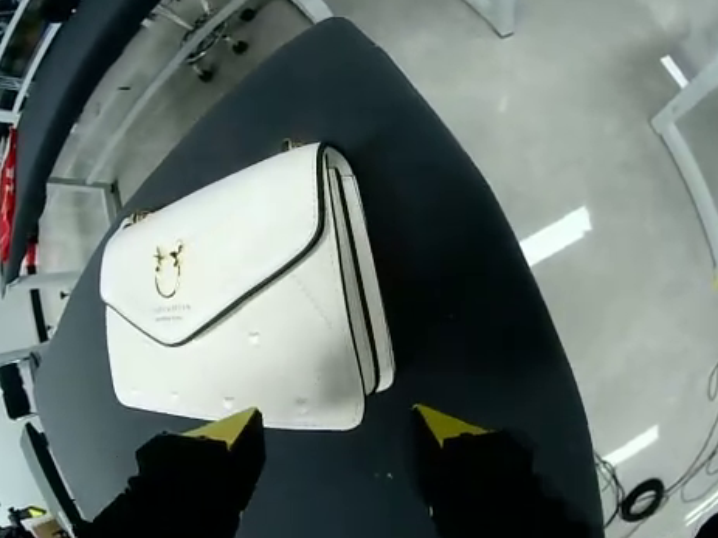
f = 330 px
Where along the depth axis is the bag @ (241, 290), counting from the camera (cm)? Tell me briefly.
I'd say 13.8 cm.

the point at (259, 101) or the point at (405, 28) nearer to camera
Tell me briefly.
The point at (259, 101) is the nearer one.

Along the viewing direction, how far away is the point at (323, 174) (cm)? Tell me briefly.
The point at (323, 174) sits about 13.5 cm away.

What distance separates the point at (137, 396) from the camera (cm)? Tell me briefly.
Approximately 17.2 cm.

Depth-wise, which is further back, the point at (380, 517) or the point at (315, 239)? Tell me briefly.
That's the point at (380, 517).

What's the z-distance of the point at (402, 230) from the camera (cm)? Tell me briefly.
About 17.9 cm.

